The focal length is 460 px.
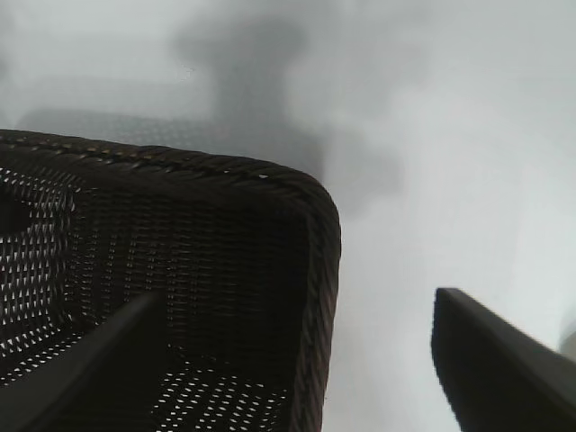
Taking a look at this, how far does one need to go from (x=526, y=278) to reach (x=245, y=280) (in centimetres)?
19.1

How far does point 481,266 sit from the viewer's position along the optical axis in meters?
0.30

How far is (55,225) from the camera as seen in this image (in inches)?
15.58

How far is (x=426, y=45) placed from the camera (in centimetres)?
32.1

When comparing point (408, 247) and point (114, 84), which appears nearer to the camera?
point (408, 247)

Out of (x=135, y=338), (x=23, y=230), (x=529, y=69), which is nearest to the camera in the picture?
(x=135, y=338)

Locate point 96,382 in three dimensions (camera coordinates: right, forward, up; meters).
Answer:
(-0.034, 0.082, -0.031)

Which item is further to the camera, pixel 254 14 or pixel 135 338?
pixel 254 14

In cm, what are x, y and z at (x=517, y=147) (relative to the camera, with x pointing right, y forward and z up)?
(14.5, 29.9, 3.8)

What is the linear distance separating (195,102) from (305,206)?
195 millimetres

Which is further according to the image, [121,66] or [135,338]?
[121,66]

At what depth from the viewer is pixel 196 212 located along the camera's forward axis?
1.192 ft

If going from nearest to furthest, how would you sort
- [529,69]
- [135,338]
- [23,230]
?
[135,338] < [529,69] < [23,230]

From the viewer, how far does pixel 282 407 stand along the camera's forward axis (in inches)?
12.57

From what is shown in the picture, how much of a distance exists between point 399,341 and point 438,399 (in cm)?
4.3

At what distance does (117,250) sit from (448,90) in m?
0.28

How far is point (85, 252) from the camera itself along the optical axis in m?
0.39

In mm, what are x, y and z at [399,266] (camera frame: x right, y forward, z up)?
(74, 317, -42)

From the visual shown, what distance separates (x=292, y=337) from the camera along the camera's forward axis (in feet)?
1.10

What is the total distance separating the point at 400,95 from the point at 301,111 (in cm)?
7.2

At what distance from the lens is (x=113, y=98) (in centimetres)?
39.6

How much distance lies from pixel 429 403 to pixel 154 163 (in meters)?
0.23

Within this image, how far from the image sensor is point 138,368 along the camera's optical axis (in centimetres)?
10.2
